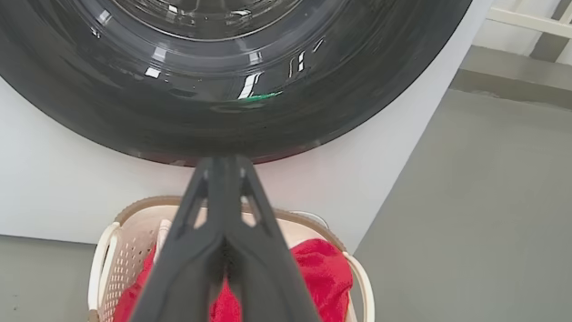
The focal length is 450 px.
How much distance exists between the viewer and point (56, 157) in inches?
20.56

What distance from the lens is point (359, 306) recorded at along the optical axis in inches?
26.48

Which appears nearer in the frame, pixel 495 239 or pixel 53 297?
pixel 53 297

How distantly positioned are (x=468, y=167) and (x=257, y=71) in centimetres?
85.0

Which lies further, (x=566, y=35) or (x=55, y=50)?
(x=566, y=35)

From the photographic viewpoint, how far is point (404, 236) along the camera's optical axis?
89.7cm

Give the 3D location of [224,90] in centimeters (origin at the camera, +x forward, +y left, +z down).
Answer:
(48.1, 6.6, -7.7)

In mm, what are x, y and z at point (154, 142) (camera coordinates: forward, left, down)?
(482, 146, -20)

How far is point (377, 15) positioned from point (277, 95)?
0.13 meters

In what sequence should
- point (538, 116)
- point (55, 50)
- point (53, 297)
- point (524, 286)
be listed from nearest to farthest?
point (55, 50) → point (53, 297) → point (524, 286) → point (538, 116)

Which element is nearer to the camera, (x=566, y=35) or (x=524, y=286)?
(x=524, y=286)

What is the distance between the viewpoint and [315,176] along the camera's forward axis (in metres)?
0.60

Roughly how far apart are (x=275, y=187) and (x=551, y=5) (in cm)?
160.4

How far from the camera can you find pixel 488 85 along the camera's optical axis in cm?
159.4

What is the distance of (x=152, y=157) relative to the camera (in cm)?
49.8

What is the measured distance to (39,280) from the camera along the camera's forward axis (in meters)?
0.59

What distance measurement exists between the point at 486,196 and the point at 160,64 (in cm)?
88.0

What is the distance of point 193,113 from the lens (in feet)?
1.55

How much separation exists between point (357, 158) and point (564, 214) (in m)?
0.78

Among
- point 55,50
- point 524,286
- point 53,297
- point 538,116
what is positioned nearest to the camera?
point 55,50

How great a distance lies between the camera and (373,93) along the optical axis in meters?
0.47

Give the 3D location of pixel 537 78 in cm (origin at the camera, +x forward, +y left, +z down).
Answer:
(165.2, -89.3, -29.5)

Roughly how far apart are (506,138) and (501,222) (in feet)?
1.42
